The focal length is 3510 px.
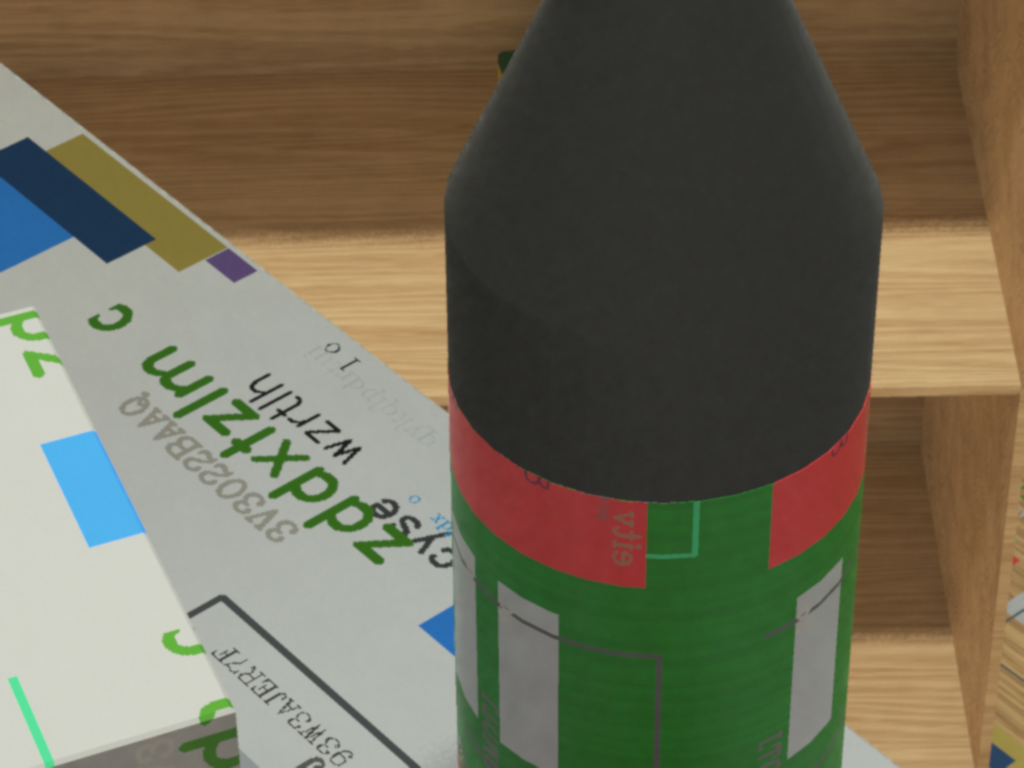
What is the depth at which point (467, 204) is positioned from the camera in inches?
23.48

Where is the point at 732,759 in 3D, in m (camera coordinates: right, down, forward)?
(0.041, 0.069, 0.647)

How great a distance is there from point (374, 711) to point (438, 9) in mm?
1182

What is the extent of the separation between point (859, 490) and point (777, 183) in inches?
3.22

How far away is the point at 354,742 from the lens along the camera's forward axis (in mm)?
766

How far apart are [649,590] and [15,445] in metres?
0.164

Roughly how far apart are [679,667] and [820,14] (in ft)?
4.375

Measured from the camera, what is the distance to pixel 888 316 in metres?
1.782

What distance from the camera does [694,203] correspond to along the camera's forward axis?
1.877 ft

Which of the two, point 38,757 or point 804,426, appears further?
point 38,757

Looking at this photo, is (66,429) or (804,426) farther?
(66,429)

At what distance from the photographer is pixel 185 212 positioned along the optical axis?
2.989 ft

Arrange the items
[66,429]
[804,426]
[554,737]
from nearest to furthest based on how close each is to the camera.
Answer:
1. [804,426]
2. [554,737]
3. [66,429]

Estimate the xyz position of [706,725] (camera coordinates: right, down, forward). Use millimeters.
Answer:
(35, 62, 639)

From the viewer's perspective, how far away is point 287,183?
1.871 m

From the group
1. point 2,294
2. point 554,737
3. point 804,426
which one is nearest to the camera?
point 804,426

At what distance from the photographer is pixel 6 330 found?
747 millimetres

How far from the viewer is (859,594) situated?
203.8cm

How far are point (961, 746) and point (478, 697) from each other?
131.7 centimetres

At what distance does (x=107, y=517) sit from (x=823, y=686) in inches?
5.90

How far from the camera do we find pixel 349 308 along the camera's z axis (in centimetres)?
179.1

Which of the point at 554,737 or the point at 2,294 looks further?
the point at 2,294

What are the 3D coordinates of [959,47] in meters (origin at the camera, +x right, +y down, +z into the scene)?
(0.246, -0.185, 1.934)
